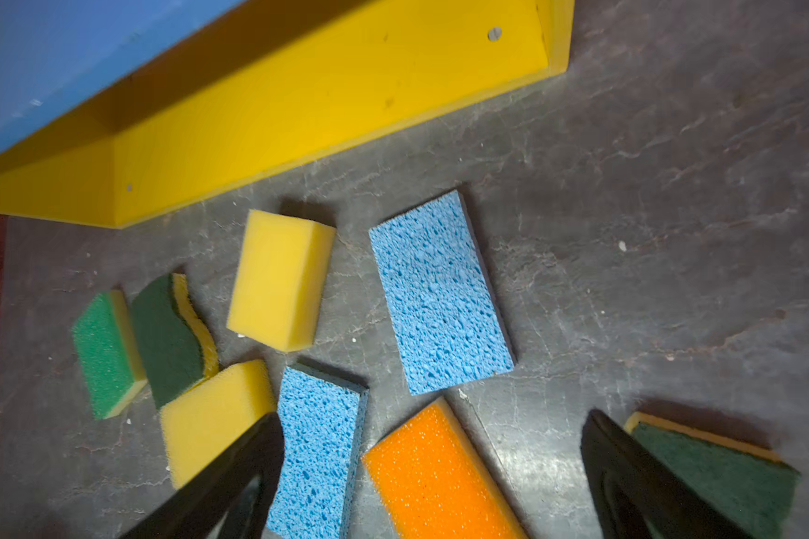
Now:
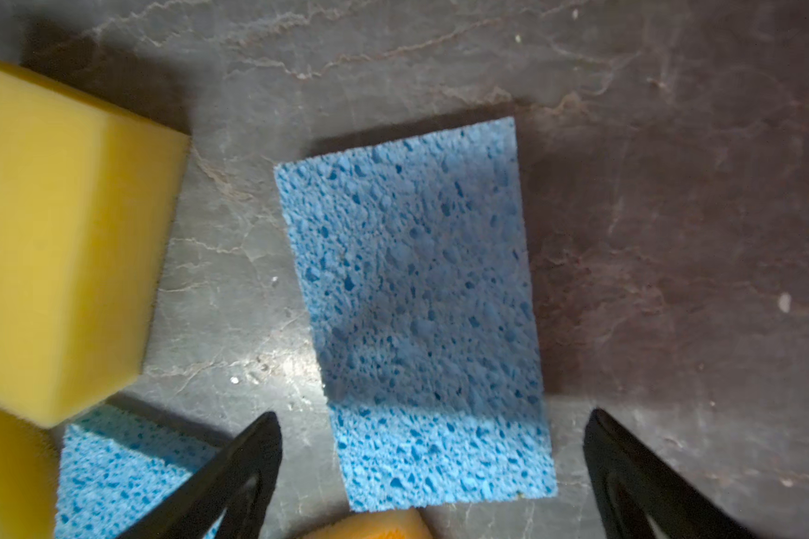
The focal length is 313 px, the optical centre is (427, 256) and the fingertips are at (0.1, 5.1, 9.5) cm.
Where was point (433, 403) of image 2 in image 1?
[443, 325]
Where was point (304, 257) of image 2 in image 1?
[382, 265]
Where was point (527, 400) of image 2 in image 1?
[486, 315]
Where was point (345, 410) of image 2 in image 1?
[403, 336]
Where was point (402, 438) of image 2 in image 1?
[431, 347]
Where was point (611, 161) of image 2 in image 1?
[511, 198]
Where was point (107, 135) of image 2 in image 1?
[313, 230]
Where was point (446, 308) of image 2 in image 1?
[442, 276]
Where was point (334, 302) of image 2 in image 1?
[395, 283]
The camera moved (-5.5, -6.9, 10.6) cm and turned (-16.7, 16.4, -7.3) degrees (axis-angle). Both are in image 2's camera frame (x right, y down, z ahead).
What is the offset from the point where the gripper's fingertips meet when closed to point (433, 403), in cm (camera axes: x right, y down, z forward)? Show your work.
Match in image 1: (443, 325)
Lens distortion: small
Corrected for the turn = (443, 325) rotated by (16.7, -16.4, 7.3) degrees = (349, 229)
Parallax in y = 229 - 403 = -174 px
Pixels from centre = 229 - 256 = -27 px
Depth = (focal length * move down - pixels from centre * move ahead) / parallax = (313 * (-6.9) - (-27) * 10.6) / (-174) = (-2159.7 - (-286.2)) / (-174) = -1873.5 / (-174) = 10.8 cm
Right of the camera ≈ 0.2 cm
Down from the camera ≈ 4.7 cm
Offset = (right, down, depth) - fingertips = (0.2, 4.7, 10.8) - (0.1, 5.1, 9.5) = (0.1, -0.4, 1.3) cm
Would the fingertips close on that exact spot? maybe
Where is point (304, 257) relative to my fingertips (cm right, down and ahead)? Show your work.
Match in image 1: (382, 265)
Lens distortion: small
Corrected for the turn = (382, 265) rotated by (16.7, -16.4, 7.3) degrees = (285, 155)
Parallax in y = 155 - 257 = -102 px
Pixels from centre = 155 - 256 = -101 px
Depth = (focal length * move down - pixels from centre * move ahead) / parallax = (313 * (-6.9) - (-101) * 10.6) / (-102) = (-2159.7 - (-1070.6)) / (-102) = -1089.1 / (-102) = 10.7 cm
Right of the camera = (x - centre x) * depth / focal length = (304 - 427) * 10.7 / 313 = -4.2 cm
Down from the camera = (y - centre y) * depth / focal length = (257 - 256) * 10.7 / 313 = 0.0 cm
Offset = (right, down, depth) - fingertips = (-4.2, 0.0, 10.7) - (0.1, 5.1, 9.5) = (-4.3, -5.1, 1.2) cm
Would the fingertips close on that exact spot? no
